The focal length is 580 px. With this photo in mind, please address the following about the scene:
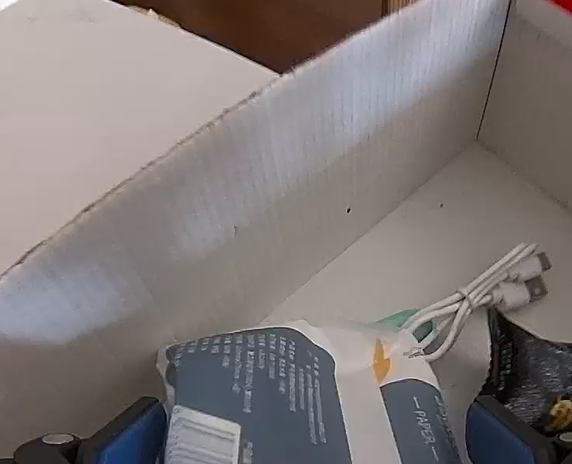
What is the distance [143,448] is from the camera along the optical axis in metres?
0.13

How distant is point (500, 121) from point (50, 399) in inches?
8.90

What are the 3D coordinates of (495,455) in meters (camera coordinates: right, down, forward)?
(0.048, 0.051, 0.121)

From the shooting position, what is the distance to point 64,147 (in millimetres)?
308

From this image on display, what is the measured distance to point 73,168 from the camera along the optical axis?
11.74 inches

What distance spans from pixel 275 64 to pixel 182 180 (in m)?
1.43

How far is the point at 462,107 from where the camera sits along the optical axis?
24.9 cm

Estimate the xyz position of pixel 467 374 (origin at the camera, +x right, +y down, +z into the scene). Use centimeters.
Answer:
(7.1, 5.6, 21.8)

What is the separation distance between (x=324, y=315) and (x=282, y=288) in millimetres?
21

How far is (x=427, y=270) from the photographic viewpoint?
0.811ft

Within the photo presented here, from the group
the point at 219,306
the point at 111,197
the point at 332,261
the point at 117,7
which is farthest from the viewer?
the point at 117,7

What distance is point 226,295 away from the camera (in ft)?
0.68

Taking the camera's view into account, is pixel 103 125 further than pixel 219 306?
Yes

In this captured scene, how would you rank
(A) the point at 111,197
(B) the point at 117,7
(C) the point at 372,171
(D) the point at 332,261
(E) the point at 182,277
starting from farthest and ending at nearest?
(B) the point at 117,7 → (D) the point at 332,261 → (C) the point at 372,171 → (E) the point at 182,277 → (A) the point at 111,197

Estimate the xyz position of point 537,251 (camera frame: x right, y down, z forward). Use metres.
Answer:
(0.115, 0.008, 0.249)

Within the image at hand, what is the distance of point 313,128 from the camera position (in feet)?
0.60

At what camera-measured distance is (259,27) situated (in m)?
1.61

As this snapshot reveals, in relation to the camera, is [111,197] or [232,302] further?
[232,302]

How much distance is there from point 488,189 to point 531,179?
0.02 metres

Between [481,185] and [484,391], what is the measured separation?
0.378ft

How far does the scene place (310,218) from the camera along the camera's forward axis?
0.711ft

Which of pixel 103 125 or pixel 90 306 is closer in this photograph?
pixel 90 306

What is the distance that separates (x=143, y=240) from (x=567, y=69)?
0.576ft
